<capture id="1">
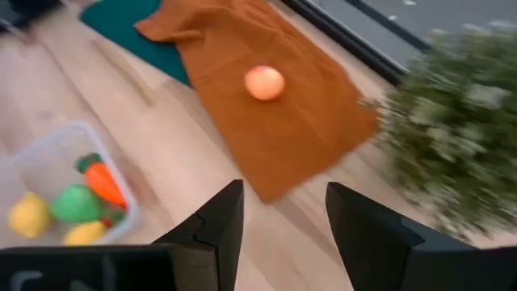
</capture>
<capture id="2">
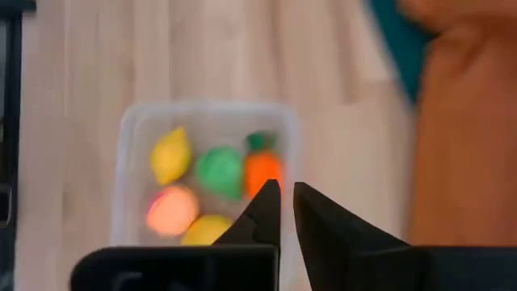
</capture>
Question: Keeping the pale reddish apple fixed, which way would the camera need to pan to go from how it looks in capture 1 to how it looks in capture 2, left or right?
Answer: Right.

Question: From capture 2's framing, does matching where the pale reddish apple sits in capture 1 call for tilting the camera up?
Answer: No.

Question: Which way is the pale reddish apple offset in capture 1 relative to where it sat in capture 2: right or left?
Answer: Right.

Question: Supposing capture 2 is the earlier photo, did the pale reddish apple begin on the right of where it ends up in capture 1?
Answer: No.

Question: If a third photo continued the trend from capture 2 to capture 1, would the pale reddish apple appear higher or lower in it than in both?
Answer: Higher.

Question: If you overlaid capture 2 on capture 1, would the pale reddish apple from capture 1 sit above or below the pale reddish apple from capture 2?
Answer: Above.

